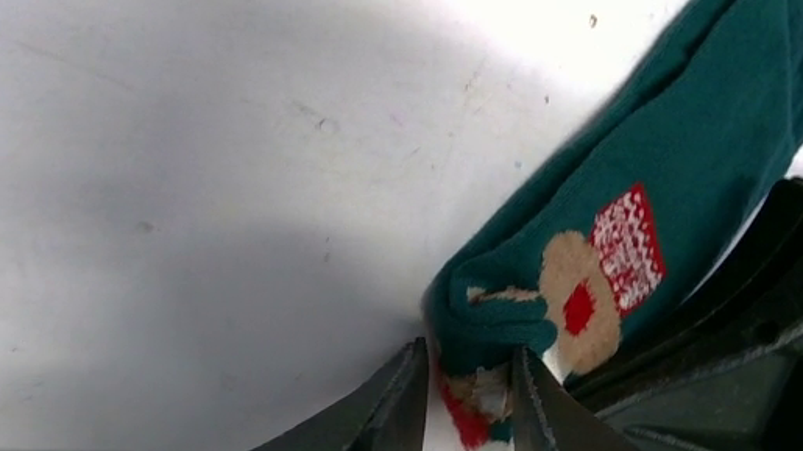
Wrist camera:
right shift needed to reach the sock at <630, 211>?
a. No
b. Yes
b
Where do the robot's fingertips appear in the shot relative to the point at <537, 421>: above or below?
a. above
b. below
a
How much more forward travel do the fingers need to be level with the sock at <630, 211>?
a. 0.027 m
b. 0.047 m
b
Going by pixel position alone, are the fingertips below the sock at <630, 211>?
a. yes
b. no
a
